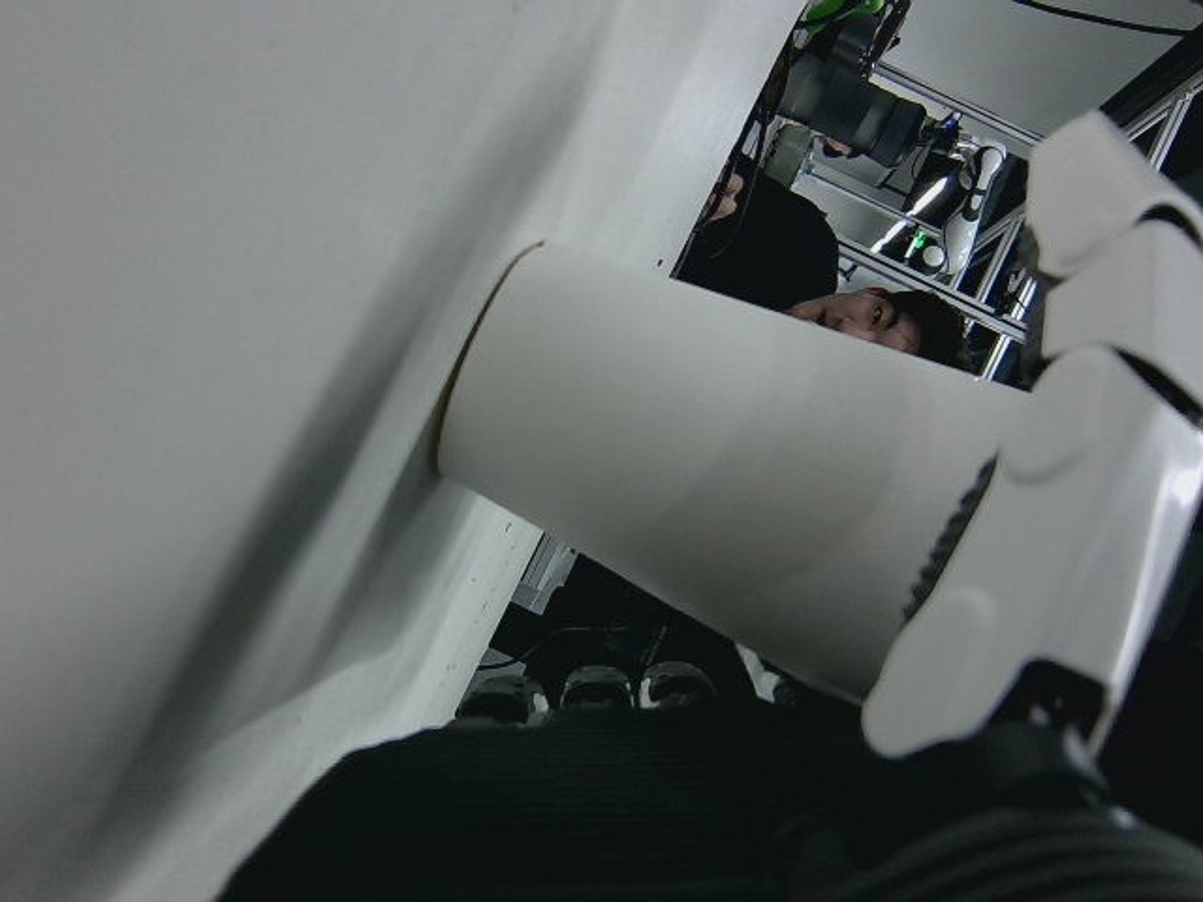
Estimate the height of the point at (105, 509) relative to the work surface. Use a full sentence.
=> Measured up from the work surface, the point at (105, 509) is at 0.0 cm.
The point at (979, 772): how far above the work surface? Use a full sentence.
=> The point at (979, 772) is 8.1 cm above the work surface.
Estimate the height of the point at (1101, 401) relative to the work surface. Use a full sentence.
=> The point at (1101, 401) is 7.9 cm above the work surface.
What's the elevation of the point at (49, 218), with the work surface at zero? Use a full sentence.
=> The point at (49, 218) is 0.0 cm above the work surface.
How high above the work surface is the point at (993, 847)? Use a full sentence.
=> The point at (993, 847) is 8.5 cm above the work surface.
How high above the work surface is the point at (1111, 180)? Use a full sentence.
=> Relative to the work surface, the height of the point at (1111, 180) is 7.6 cm.
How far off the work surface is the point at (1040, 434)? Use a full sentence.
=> Measured up from the work surface, the point at (1040, 434) is at 7.6 cm.
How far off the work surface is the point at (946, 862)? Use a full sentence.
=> The point at (946, 862) is 8.2 cm above the work surface.
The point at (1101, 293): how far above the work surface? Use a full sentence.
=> Measured up from the work surface, the point at (1101, 293) is at 7.7 cm.
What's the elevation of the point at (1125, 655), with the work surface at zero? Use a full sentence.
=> The point at (1125, 655) is 8.9 cm above the work surface.
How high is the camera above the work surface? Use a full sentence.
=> The lens's height over the work surface is 4.3 cm.
